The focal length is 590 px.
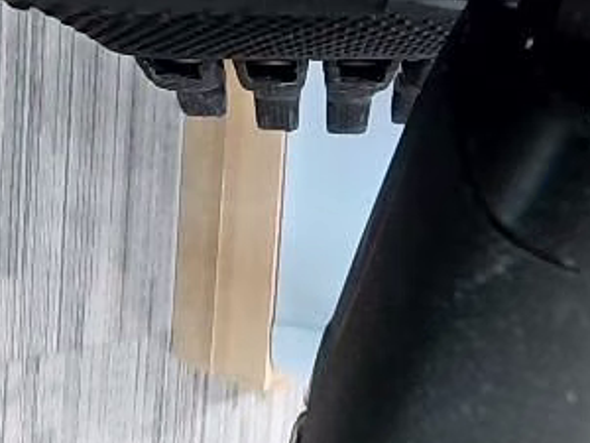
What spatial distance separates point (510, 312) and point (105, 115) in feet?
2.578

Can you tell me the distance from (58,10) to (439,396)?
0.068 m

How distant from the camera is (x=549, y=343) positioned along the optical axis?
6.7 cm

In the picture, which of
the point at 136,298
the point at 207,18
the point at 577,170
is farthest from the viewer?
the point at 136,298

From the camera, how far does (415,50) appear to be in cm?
10.4

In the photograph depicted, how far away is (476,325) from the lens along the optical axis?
69mm

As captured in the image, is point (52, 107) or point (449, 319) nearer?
point (449, 319)

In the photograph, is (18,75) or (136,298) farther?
(136,298)

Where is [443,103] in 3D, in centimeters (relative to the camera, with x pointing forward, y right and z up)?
(6.8, 1.8, 1.4)

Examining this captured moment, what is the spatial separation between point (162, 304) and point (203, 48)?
86.2cm

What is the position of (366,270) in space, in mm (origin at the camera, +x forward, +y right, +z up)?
(81, 10, -7)

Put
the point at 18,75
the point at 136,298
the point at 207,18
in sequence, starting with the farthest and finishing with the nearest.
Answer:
the point at 136,298
the point at 18,75
the point at 207,18

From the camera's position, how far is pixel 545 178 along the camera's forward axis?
0.195 ft

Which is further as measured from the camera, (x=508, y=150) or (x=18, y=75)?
(x=18, y=75)

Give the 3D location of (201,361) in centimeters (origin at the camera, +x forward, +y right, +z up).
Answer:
(92.8, -13.8, -20.8)

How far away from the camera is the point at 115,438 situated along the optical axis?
911 millimetres

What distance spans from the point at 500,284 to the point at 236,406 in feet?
3.679

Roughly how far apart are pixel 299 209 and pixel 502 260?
0.723 metres

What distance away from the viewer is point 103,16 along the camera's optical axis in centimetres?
8.4

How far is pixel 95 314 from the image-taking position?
33.00 inches

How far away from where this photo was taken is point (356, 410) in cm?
8.2

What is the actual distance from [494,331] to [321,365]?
3.2 centimetres

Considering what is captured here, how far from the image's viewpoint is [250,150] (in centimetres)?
83.2
